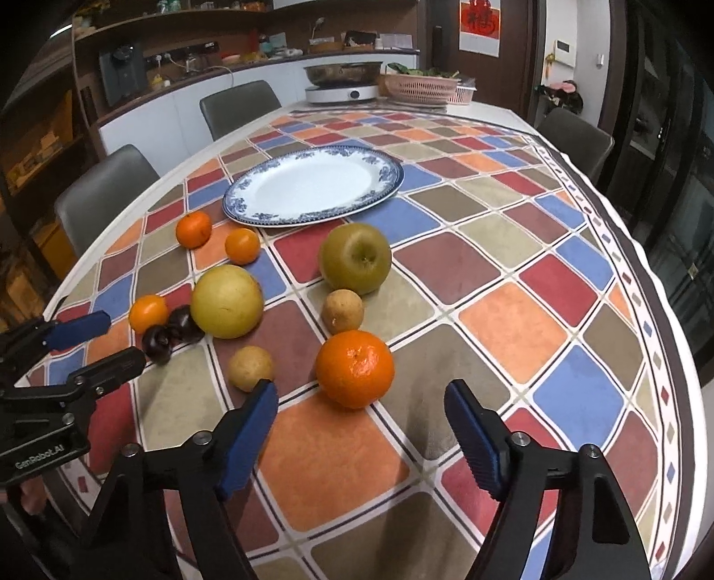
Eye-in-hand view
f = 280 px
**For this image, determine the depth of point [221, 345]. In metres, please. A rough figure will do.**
0.17 metres

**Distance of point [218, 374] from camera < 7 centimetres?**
no

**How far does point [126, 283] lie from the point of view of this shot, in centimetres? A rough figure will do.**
22 centimetres

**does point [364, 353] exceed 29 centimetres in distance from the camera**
no

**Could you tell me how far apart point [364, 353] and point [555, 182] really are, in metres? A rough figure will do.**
0.44 metres

